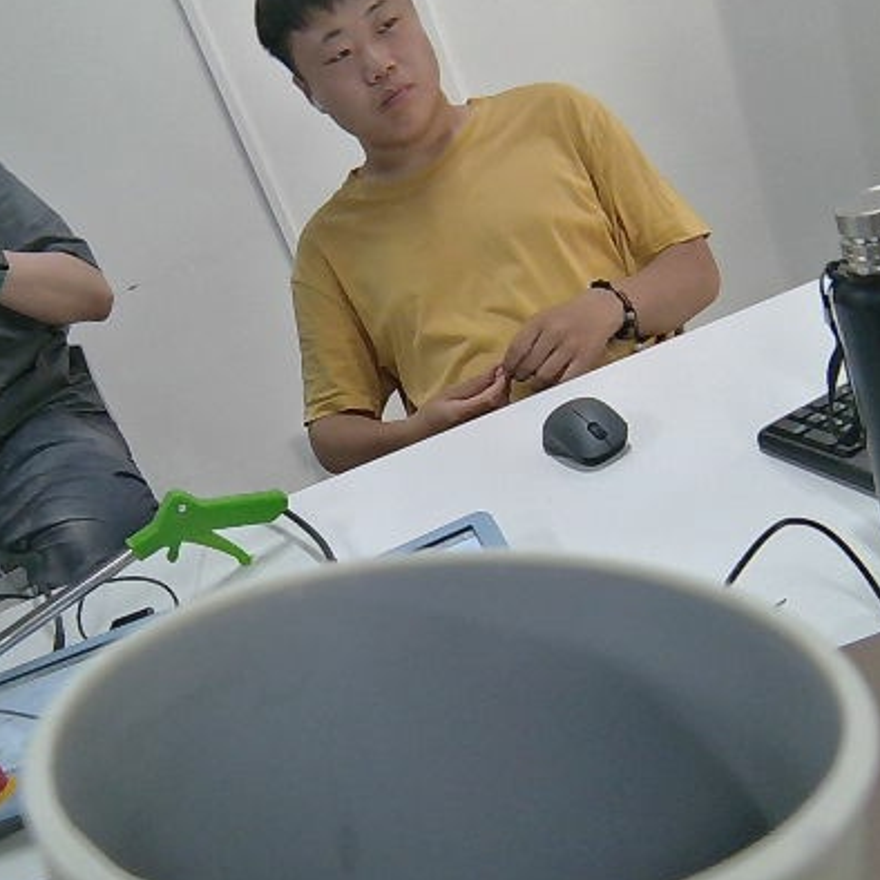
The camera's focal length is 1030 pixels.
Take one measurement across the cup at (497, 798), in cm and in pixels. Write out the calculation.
True size ≈ 8.8 cm
Edges: (27, 798), (865, 798)
Size in pixels = 865 − 27 = 838 px
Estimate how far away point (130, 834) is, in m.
0.13
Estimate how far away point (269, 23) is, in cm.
129.1
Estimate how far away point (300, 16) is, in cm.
125.8
